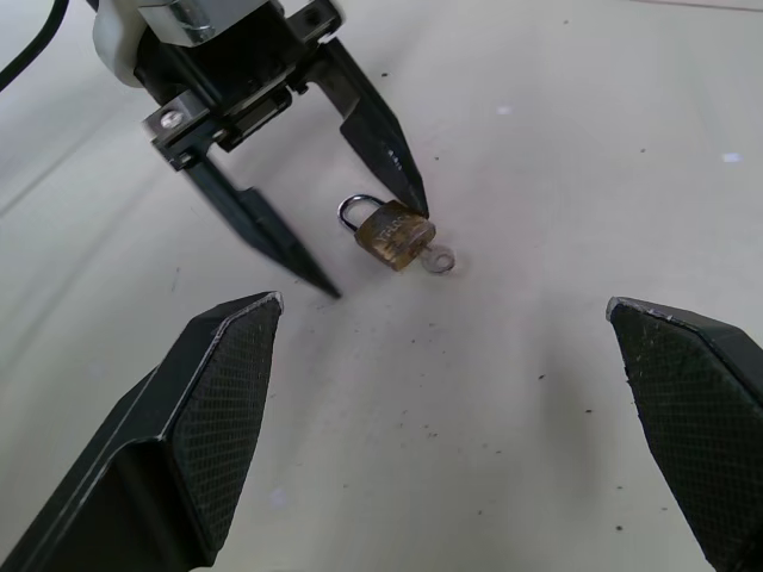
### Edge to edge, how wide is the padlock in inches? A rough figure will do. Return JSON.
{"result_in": 1}

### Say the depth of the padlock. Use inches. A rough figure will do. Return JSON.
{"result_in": 7}

